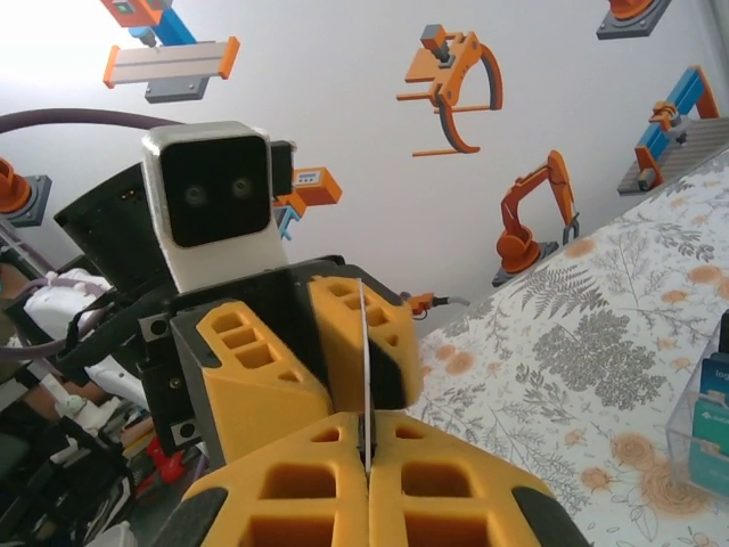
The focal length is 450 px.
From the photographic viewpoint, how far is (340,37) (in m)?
0.607

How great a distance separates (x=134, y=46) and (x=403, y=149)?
39.0 centimetres

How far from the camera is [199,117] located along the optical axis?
0.630m

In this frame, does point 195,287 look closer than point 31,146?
Yes

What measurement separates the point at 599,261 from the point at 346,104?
406mm

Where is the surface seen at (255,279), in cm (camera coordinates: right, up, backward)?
(-4.5, -0.3, -18.4)

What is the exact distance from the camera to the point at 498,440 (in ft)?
1.496

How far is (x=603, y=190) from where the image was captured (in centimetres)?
71.6

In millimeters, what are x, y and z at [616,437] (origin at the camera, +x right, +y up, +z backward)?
(217, -142, -385)

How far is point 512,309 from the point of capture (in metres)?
0.616

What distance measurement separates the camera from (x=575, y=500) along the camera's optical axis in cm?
36.3

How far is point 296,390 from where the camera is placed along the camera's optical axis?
121 mm

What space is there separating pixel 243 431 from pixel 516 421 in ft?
1.314

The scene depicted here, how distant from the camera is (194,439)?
0.604 feet

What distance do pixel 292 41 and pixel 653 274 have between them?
54.0 cm

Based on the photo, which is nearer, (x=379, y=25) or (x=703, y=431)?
(x=703, y=431)

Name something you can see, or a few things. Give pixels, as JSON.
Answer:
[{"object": "card", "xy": [367, 388]}]
